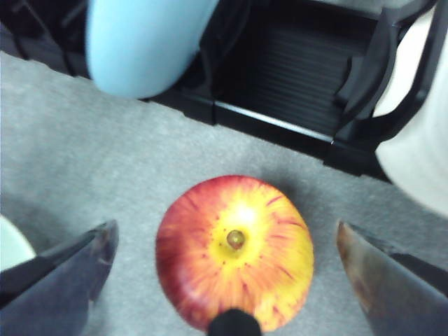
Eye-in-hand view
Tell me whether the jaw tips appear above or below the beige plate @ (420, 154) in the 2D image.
below
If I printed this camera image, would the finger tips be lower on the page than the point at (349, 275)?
no
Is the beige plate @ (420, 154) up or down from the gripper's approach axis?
up
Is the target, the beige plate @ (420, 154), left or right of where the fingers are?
right
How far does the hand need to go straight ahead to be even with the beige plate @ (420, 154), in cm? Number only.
2.7
